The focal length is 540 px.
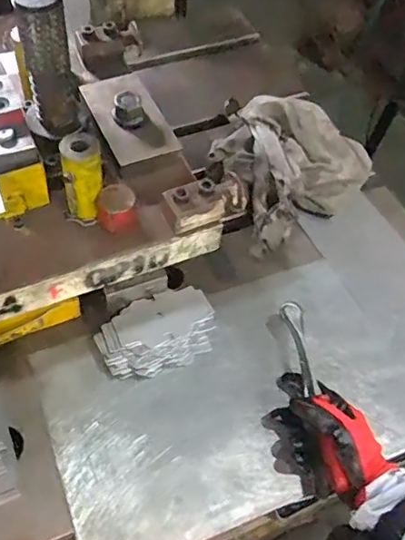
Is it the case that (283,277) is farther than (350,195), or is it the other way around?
(350,195)

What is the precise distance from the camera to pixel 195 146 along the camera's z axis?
92.2 cm

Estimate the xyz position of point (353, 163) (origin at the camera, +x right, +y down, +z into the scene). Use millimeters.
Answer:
(223, -161, 835)

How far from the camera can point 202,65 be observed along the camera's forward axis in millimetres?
1005

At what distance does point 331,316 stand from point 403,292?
11.4cm

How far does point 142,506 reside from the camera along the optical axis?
0.573 meters

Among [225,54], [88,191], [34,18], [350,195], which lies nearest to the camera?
[34,18]

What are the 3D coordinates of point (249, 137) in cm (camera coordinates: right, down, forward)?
(6.8, -20.3, 83.1)

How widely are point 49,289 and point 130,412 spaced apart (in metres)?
0.174

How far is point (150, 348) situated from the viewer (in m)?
0.617

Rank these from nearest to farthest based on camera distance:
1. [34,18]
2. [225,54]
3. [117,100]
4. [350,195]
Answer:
[34,18] < [117,100] < [350,195] < [225,54]

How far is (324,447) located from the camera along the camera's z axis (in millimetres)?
564

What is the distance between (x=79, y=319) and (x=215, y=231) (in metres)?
0.207

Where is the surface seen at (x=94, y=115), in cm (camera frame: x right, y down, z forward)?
(-13.7, -19.4, 66.7)

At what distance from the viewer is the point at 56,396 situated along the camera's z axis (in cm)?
62.7

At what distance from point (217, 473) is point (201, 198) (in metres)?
0.300

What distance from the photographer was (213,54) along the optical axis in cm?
99.6

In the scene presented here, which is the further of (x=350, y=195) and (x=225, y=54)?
(x=225, y=54)

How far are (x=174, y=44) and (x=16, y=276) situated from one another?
70.0 centimetres

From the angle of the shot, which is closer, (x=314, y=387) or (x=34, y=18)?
(x=34, y=18)

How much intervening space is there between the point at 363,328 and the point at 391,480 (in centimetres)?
24.2

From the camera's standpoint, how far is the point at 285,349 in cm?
68.0

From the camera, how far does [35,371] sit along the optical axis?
2.091ft
